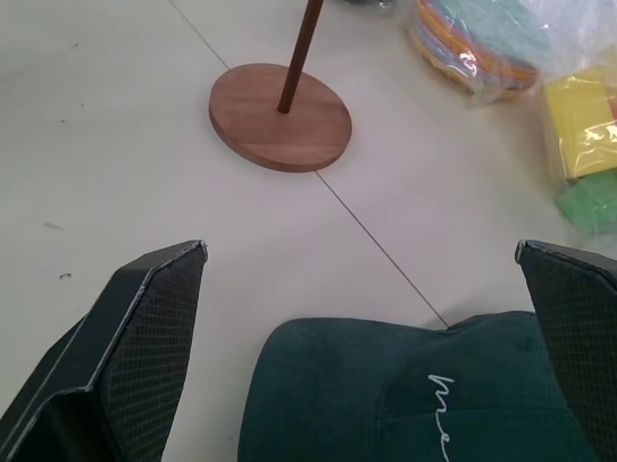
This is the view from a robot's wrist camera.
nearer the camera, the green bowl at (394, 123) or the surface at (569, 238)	Green bowl not visible
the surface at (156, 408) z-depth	7.3 centimetres
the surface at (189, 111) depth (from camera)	36.5 centimetres
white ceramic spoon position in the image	No white ceramic spoon visible
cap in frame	YES
